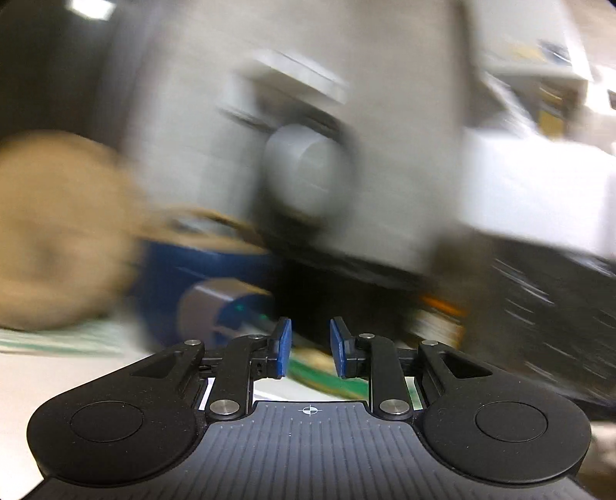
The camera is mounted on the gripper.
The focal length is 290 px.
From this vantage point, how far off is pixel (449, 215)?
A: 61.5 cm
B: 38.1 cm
A
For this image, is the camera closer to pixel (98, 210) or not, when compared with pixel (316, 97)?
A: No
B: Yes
B
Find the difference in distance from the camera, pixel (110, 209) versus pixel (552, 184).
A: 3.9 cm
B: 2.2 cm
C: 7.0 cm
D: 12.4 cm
C
